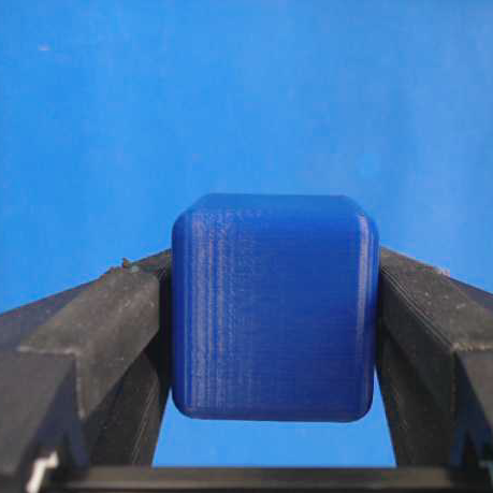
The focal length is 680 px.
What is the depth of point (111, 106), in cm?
35.0
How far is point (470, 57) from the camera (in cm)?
35.1
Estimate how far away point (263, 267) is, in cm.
12.6
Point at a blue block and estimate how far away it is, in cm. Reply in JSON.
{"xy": [275, 307], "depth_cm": 12.7}
